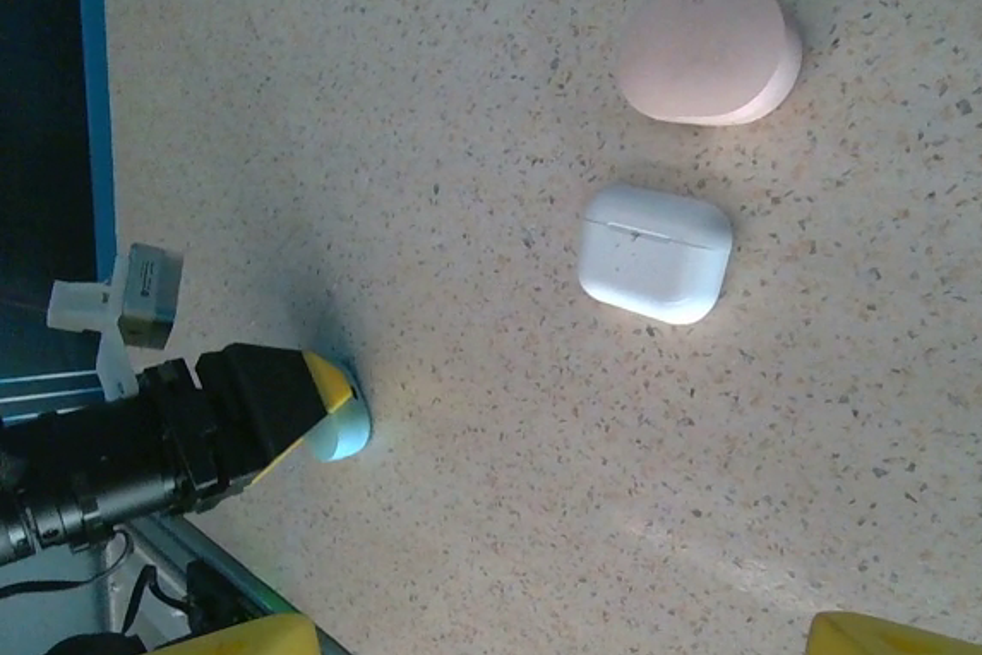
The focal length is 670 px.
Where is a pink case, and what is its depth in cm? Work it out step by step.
Position in the image: (706, 52)
Edges: (616, 53), (801, 53)
Size in the image = 801 - 616 = 185 px
Actual size ≈ 6.1 cm
Distance = focal length × actual size / size in the image = 670 × 6.1 / 185 = 22.1 cm
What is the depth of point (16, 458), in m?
0.270
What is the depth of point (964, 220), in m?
0.197
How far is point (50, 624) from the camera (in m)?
0.692
